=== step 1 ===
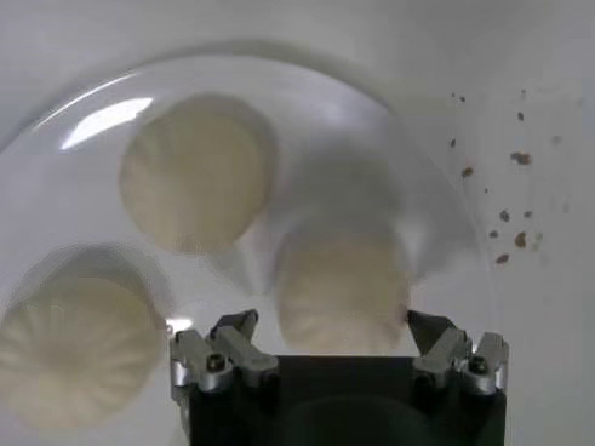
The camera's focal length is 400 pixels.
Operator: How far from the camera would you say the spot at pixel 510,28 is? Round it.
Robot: It's roughly 0.26 m from the lens.
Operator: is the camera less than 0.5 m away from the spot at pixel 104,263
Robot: Yes.
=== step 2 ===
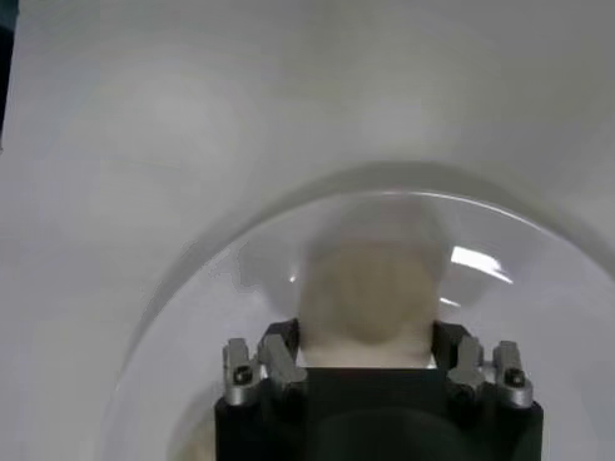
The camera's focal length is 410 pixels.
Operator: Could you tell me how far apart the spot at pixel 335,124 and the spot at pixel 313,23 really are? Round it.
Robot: Approximately 0.07 m.
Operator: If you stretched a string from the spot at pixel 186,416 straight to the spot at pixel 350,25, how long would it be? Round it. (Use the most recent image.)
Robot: Straight line: 0.26 m.
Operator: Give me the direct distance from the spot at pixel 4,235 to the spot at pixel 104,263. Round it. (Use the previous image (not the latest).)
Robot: About 0.05 m apart.
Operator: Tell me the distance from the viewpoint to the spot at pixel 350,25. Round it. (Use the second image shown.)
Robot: I'd say 0.26 m.
